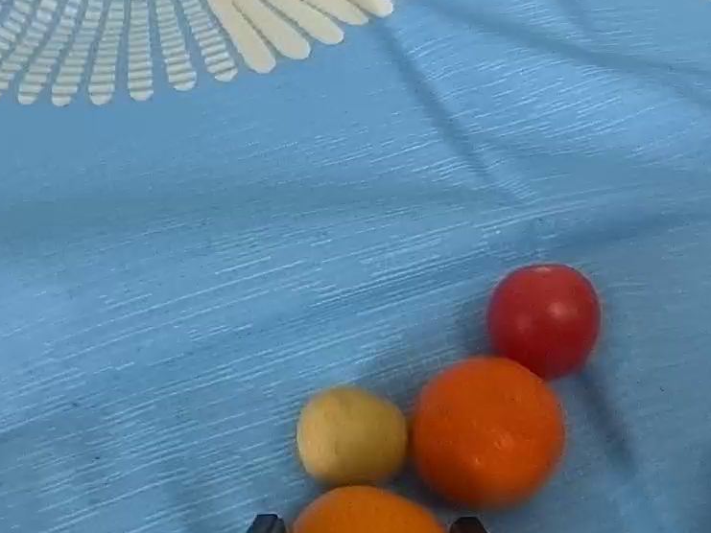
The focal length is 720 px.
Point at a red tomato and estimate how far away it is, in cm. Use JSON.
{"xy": [544, 318], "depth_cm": 17.0}
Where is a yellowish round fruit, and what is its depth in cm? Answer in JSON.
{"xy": [349, 435], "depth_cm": 16.0}
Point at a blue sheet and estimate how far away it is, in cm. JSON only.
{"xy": [199, 294], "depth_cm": 18.5}
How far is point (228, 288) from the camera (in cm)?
18.6
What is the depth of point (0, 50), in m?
0.23
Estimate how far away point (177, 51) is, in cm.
22.8
